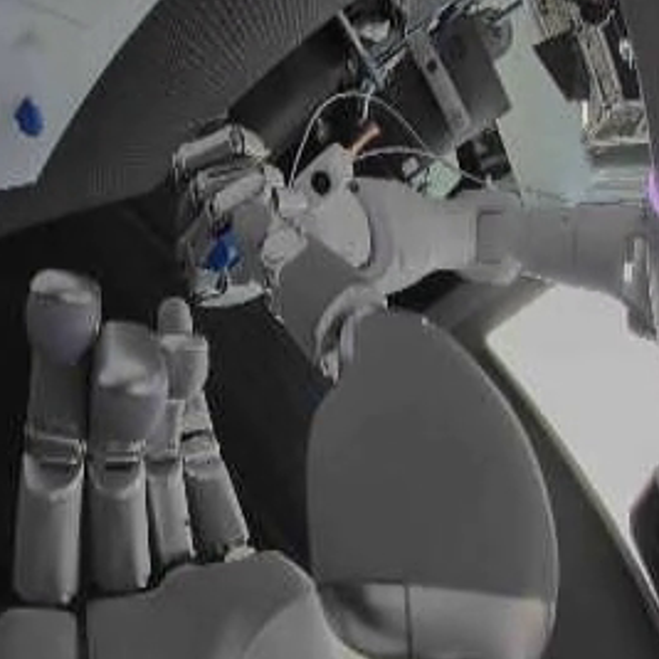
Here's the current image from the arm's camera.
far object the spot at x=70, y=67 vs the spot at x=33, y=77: spot at x=70, y=67
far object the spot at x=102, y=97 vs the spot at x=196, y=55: spot at x=196, y=55
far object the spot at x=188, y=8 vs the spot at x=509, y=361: spot at x=509, y=361
